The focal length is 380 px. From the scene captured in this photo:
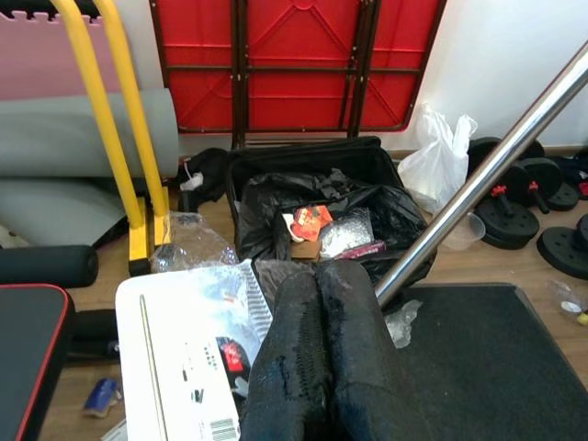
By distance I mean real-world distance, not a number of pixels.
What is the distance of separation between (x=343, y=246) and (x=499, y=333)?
49.4 cm

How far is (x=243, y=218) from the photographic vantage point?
2.985 feet

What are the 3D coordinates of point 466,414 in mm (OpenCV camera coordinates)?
(381, 457, 862)

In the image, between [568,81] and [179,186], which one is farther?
[179,186]

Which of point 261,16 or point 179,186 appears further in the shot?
point 179,186

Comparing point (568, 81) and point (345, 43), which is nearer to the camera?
point (568, 81)

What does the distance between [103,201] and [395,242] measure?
2.812 ft

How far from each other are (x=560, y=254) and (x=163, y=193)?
1325 mm

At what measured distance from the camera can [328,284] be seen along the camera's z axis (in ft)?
0.274

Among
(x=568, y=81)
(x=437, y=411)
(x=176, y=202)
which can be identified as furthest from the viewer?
(x=176, y=202)

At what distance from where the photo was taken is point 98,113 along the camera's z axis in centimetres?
89.6

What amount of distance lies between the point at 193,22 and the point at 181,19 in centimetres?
3.3

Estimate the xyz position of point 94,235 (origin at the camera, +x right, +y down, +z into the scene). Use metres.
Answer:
(-0.582, 0.049, 1.035)

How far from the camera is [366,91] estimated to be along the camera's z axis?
1.226m

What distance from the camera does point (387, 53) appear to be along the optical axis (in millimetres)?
1225

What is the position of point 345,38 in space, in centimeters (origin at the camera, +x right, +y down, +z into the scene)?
(13.7, -56.2, 116.0)

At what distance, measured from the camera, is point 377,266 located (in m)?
0.930

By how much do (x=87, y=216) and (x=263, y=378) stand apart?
1.141 metres

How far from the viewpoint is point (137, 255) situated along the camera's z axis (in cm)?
105.3

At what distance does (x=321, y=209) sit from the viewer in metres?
1.036

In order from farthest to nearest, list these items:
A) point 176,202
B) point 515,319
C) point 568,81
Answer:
point 176,202
point 515,319
point 568,81

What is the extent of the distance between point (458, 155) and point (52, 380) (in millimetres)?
1282

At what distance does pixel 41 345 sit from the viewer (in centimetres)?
39.3
